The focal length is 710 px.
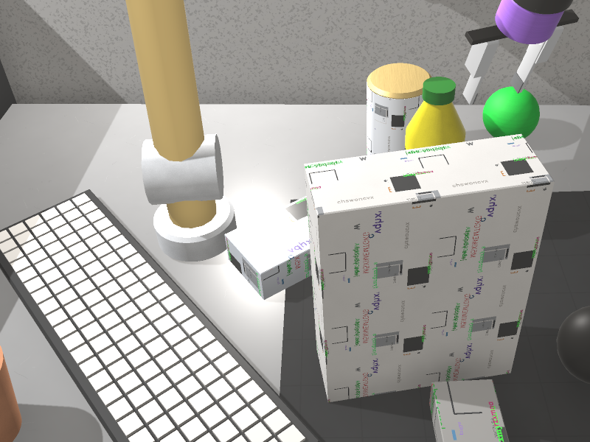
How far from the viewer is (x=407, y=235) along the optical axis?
19.23 inches

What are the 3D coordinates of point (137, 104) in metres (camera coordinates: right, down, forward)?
(-0.222, -0.164, 0.995)

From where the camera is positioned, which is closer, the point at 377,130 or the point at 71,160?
the point at 377,130

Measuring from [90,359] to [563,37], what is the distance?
67.1 centimetres

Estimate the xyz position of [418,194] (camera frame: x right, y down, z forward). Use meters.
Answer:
(0.083, -0.018, 0.473)

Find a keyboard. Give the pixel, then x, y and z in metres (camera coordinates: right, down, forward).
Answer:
(136, 334), at (-0.148, 0.106, 0.657)

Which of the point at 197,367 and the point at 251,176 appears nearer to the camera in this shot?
the point at 197,367

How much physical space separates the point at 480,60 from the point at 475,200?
0.850ft

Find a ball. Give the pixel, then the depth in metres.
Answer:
(511, 113), 0.827 metres

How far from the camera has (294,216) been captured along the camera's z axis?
73.5 cm

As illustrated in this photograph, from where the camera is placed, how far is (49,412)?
61.8 cm

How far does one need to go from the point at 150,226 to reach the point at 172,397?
25.0 cm

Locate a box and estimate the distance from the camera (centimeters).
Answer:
[423, 262], 50.9 centimeters

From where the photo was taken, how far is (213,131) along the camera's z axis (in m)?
0.932

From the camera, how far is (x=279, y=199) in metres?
0.818

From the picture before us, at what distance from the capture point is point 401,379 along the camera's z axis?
598mm

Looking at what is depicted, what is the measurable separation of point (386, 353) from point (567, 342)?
15.0 centimetres

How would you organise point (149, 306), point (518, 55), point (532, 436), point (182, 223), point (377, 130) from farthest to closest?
point (518, 55) → point (377, 130) → point (182, 223) → point (149, 306) → point (532, 436)

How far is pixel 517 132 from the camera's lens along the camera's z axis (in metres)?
0.837

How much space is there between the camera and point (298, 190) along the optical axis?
828mm

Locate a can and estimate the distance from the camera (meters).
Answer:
(392, 104), 0.775 meters
